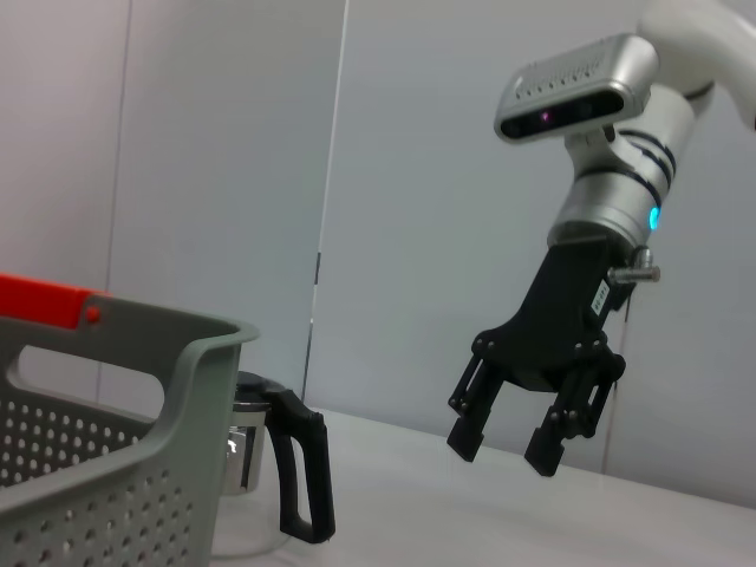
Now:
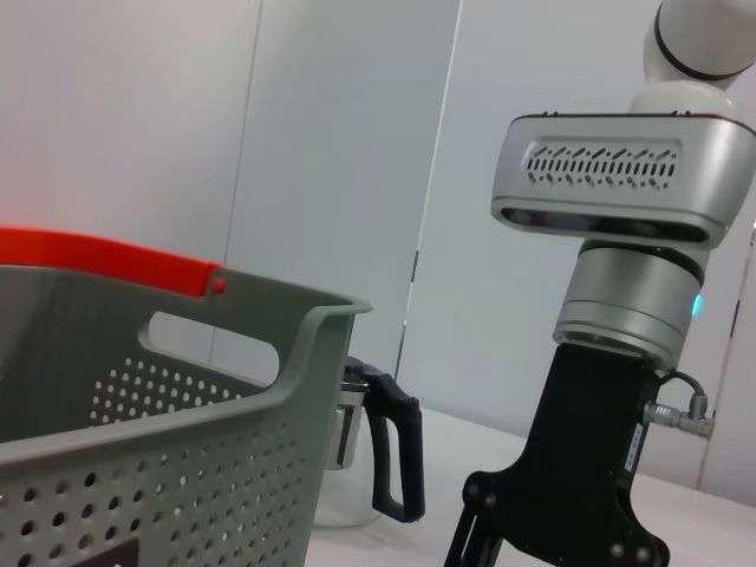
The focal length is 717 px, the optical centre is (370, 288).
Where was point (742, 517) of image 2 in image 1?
[645, 498]
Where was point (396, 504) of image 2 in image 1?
[305, 525]
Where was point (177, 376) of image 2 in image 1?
[53, 415]
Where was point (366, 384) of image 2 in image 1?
[268, 403]
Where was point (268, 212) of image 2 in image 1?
[154, 224]
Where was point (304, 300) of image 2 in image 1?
[186, 328]
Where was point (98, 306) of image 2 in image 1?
out of view
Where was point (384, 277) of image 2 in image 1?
[286, 282]
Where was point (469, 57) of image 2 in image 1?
[360, 54]
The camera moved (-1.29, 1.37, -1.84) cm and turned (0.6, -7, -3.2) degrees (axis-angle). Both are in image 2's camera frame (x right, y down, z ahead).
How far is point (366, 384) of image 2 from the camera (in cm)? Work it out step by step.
Same point in image 1: (268, 403)
Lens distortion: small
Corrected for the turn = (268, 403) rotated by (-0.6, 7, 3.2) degrees = (350, 406)
Parallax in y = 406 - 384 = 22 px
Pixels from centre = 406 - 288 = 118 px
Depth = (focal length × move down - pixels from centre × move ahead) / parallax = (717 × 1.37 - 118 × (-1.84)) / 22 = (982.29 - (-217.12)) / 22 = 1199.41 / 22 = 54.5 cm
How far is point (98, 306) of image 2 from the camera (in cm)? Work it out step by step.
Same point in image 1: out of view, so can't triangulate
Estimated depth ≈ 47.8 cm
